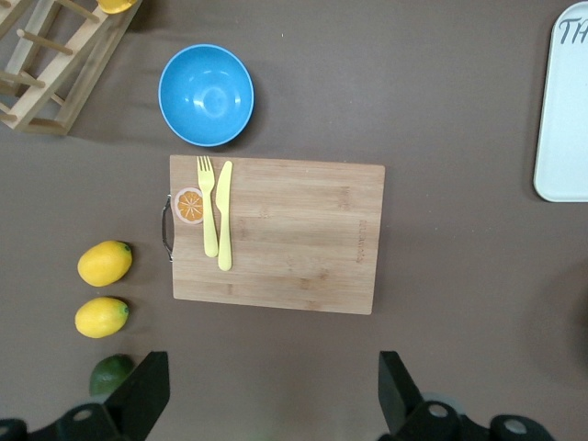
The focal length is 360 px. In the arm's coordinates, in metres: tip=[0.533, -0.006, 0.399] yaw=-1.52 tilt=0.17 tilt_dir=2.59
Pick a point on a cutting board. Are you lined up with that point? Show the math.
Cutting board: at (305, 216)
Spot straight below the gripper: (315, 206)
Error right in the picture ≈ -0.015 m
Error up in the picture ≈ -0.015 m
Picture right, in the arm's axes = (cos(yaw), sin(yaw)) = (cos(-1.52), sin(-1.52)) = (0.051, -0.999)
Picture up, in the arm's axes = (-sin(yaw), cos(yaw)) = (0.999, 0.051)
Move = error right · picture right + error up · picture up = -0.015 · (0.051, -0.999) + (-0.015) · (0.999, 0.051) = (-0.016, 0.014) m
New position = tip + move = (0.533, -0.006) + (-0.016, 0.014) = (0.517, 0.008) m
Length of the move = √((-0.016)² + 0.014²) = 0.021 m
Lined up (within 0.02 m)? 0.021 ≥ 0.02, so no
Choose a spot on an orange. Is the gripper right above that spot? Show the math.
Orange: at (188, 197)
Spot straight below the gripper: (315, 206)
Error right in the picture ≈ -0.198 m
Error up in the picture ≈ 0.014 m
Picture right, in the arm's axes = (cos(yaw), sin(yaw)) = (cos(-1.52), sin(-1.52)) = (0.051, -0.999)
Picture up, in the arm's axes = (-sin(yaw), cos(yaw)) = (0.999, 0.051)
Move = error right · picture right + error up · picture up = -0.198 · (0.051, -0.999) + 0.014 · (0.999, 0.051) = (0.004, 0.199) m
New position = tip + move = (0.533, -0.006) + (0.004, 0.199) = (0.537, 0.193) m
Length of the move = √(0.004² + 0.199²) = 0.199 m
Lined up (within 0.02 m)? 0.199 ≥ 0.02, so no
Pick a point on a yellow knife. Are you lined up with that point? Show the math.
Yellow knife: at (223, 186)
Spot straight below the gripper: (315, 206)
Error right in the picture ≈ -0.141 m
Error up in the picture ≈ 0.032 m
Picture right, in the arm's axes = (cos(yaw), sin(yaw)) = (cos(-1.52), sin(-1.52)) = (0.051, -0.999)
Picture up, in the arm's axes = (-sin(yaw), cos(yaw)) = (0.999, 0.051)
Move = error right · picture right + error up · picture up = -0.141 · (0.051, -0.999) + 0.032 · (0.999, 0.051) = (0.025, 0.142) m
New position = tip + move = (0.533, -0.006) + (0.025, 0.142) = (0.558, 0.136) m
Length of the move = √(0.025² + 0.142²) = 0.144 m
Lined up (within 0.02 m)? 0.144 ≥ 0.02, so no
